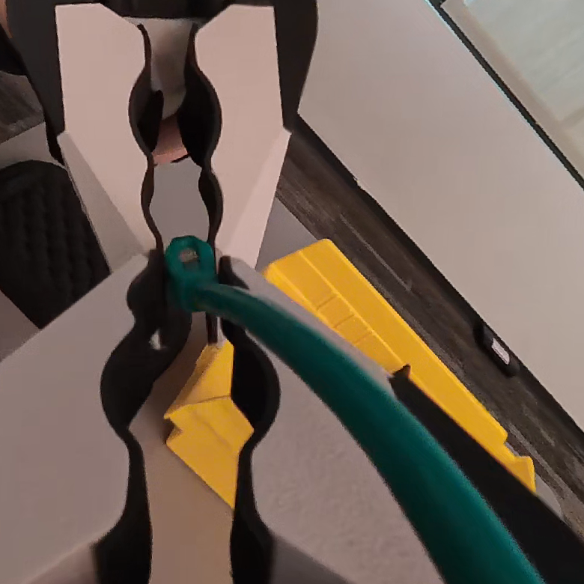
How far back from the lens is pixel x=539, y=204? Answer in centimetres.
291.3 centimetres

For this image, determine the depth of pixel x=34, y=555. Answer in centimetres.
6.4 centimetres

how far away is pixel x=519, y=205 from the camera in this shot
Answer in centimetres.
293.1 centimetres

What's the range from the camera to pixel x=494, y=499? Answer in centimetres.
7.9 centimetres

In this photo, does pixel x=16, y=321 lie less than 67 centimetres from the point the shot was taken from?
yes

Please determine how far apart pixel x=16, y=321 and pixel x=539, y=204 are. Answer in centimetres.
286.3 centimetres

